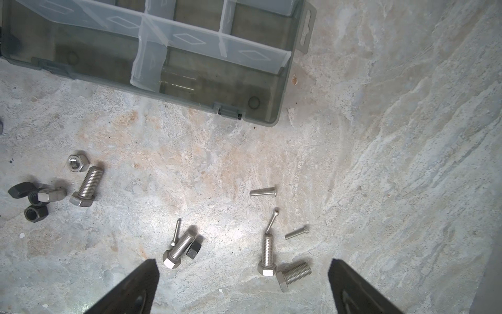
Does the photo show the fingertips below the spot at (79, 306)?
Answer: No.
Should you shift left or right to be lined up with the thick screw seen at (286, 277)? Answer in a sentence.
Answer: Pretty sure it's right.
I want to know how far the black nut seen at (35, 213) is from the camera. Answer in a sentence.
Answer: It's 25 cm away.
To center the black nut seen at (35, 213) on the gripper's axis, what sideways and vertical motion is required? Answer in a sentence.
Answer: You'd move 29 cm left and 8 cm down.
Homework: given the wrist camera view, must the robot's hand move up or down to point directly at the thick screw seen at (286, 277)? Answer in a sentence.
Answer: That's a move down.
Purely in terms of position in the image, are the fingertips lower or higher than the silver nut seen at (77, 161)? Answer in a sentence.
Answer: The fingertips are lower in the image.
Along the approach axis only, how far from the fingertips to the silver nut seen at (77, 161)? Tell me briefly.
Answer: 16 cm forward.
